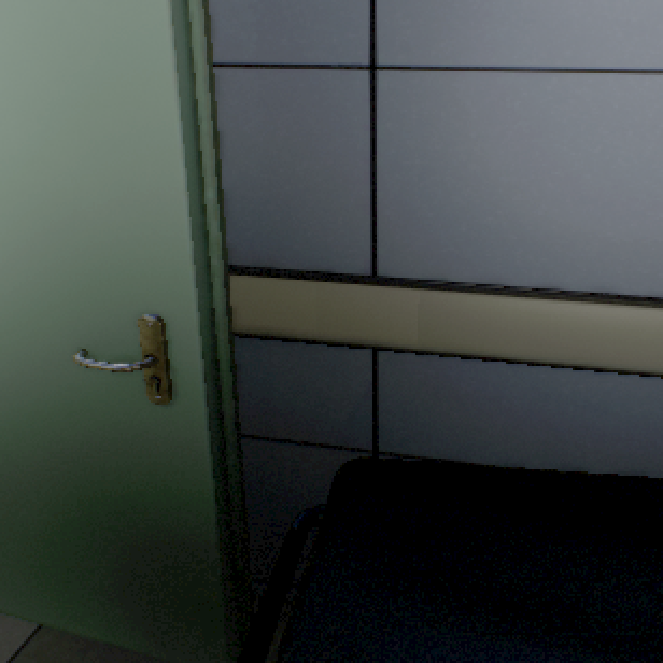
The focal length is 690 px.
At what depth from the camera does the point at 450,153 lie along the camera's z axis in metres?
1.48

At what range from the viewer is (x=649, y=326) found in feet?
4.76

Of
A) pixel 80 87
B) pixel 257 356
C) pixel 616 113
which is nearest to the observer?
pixel 616 113

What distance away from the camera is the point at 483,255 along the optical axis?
1553mm

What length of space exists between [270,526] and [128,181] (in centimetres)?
107

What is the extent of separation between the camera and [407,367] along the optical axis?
5.65 ft

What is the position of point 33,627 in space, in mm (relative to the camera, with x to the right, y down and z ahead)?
(-879, 871, 2254)

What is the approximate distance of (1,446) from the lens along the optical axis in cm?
198

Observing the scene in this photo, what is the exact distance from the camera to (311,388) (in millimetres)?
1832

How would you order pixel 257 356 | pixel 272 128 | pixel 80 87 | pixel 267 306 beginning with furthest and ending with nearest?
pixel 257 356
pixel 267 306
pixel 272 128
pixel 80 87

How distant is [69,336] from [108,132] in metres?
0.53

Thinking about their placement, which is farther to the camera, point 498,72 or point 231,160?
point 231,160

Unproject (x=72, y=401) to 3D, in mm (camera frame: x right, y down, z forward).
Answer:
(-639, 164, 1816)

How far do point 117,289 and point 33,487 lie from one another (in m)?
0.71

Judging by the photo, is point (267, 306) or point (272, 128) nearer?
point (272, 128)

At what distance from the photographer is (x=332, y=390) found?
1.82 m

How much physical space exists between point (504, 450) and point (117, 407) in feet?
3.16

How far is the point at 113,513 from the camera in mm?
1917

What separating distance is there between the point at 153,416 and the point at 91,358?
206 millimetres

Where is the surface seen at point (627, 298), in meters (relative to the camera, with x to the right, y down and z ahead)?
(0.65, -0.08, 1.45)

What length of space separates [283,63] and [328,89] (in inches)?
4.6

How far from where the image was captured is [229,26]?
152 cm
